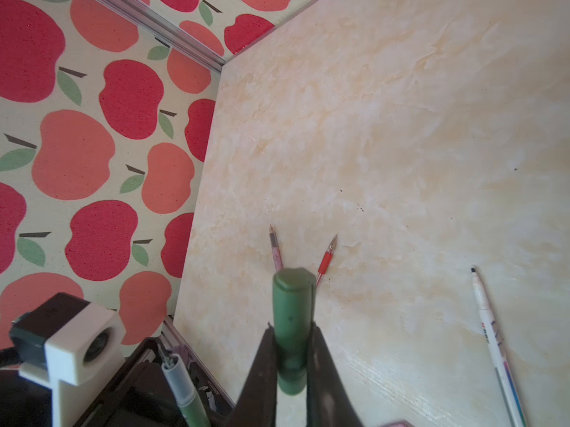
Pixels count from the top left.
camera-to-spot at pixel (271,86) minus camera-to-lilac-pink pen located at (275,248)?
9 cm
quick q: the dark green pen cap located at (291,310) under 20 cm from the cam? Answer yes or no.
yes
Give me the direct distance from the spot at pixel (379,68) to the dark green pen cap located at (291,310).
35 cm
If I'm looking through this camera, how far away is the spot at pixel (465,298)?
22 cm
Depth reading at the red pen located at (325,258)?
33 cm
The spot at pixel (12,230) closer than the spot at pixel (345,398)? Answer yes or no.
no
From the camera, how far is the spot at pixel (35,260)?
53 cm
